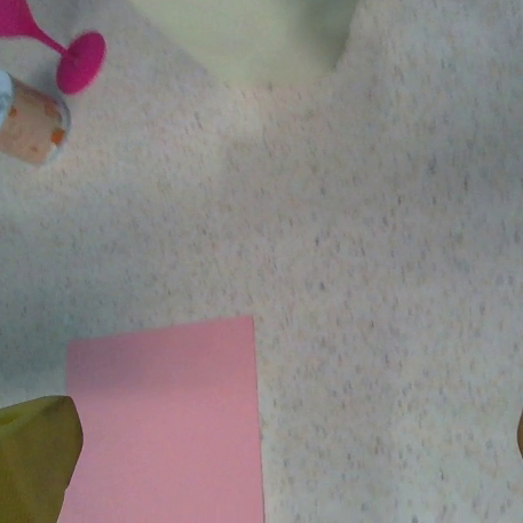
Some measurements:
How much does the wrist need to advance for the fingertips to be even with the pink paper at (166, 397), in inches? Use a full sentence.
To be level with the pink paper at (166, 397), the gripper must still advance 7.3 in.
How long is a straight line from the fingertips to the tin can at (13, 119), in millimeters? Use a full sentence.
Measured from the fingertips, the tin can at (13, 119) is 449 mm away.
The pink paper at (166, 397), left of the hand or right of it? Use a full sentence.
The pink paper at (166, 397) is positioned to the gripper's left.
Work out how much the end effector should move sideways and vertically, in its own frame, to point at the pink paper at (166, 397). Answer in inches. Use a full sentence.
Aligning the claw with the pink paper at (166, 397) in the gripper's frame takes 3.8 in left and 6.9 in down.
